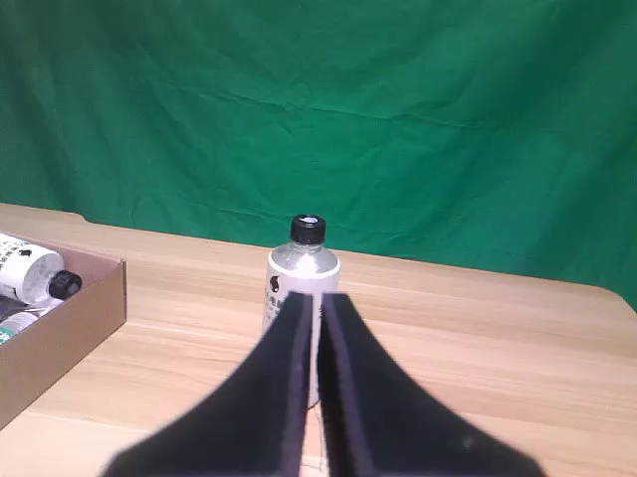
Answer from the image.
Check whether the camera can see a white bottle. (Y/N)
Y
